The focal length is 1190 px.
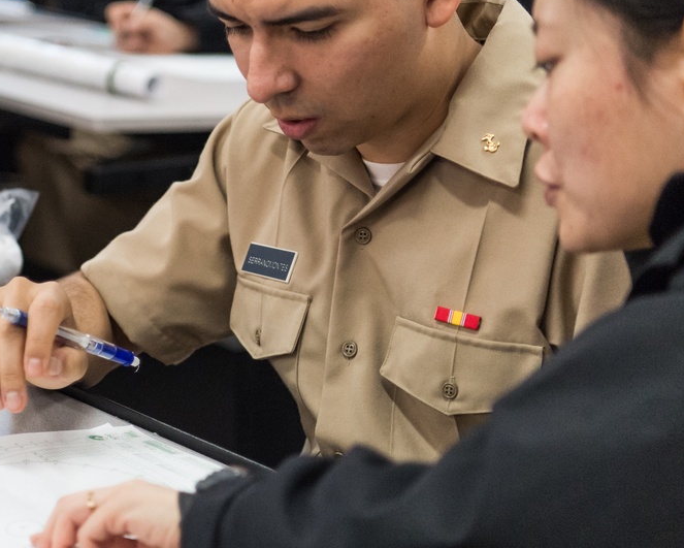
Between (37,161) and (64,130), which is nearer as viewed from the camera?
(64,130)

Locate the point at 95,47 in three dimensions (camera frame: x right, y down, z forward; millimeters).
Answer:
(-560, -513, 2667)

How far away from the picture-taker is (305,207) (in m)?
1.22

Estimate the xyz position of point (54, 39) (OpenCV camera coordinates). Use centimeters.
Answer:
(-65, -53, 267)

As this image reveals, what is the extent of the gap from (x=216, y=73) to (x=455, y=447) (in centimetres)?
194

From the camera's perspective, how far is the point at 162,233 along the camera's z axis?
4.27ft

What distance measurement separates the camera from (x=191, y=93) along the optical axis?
7.60 feet

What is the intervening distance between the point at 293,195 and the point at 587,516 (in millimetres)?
657

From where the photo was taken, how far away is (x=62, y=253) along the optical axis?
3.05m

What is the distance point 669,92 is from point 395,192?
447mm

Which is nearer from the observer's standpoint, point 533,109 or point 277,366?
point 533,109

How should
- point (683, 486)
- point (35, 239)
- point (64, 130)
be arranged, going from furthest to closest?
point (35, 239)
point (64, 130)
point (683, 486)

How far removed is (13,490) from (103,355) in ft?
0.57

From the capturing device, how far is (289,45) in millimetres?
1056

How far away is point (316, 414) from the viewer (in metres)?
1.21

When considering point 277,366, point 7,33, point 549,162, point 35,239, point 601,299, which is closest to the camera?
point 549,162

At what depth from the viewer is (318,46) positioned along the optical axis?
3.46 ft

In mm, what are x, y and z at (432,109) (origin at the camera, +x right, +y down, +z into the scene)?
(89, -161, 1169)

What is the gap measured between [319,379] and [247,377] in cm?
65

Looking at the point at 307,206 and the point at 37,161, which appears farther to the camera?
the point at 37,161

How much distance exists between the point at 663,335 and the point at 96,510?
384mm

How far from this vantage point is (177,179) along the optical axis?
2321mm

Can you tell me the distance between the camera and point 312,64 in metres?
1.06
